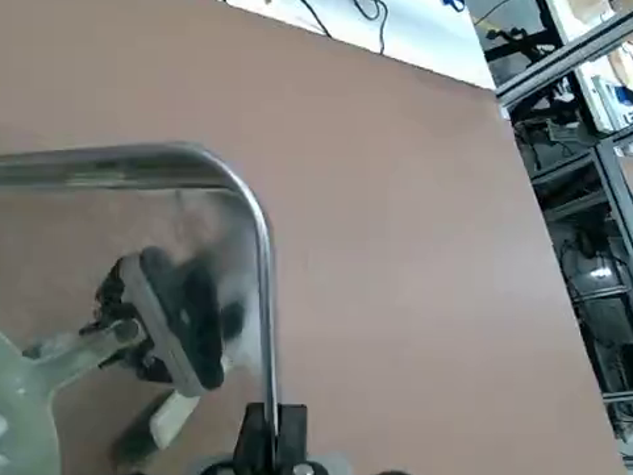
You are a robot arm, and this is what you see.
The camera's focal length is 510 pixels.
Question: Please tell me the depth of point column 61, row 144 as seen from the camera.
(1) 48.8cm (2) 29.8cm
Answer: (1) 48.8cm

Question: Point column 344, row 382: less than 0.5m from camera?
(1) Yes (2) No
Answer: (2) No

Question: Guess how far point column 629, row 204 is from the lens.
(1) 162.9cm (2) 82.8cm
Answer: (1) 162.9cm

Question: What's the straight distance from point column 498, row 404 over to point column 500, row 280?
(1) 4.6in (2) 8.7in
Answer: (2) 8.7in

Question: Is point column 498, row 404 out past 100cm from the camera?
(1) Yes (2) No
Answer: (2) No

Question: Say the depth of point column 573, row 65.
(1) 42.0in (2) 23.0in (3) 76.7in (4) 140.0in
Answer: (1) 42.0in

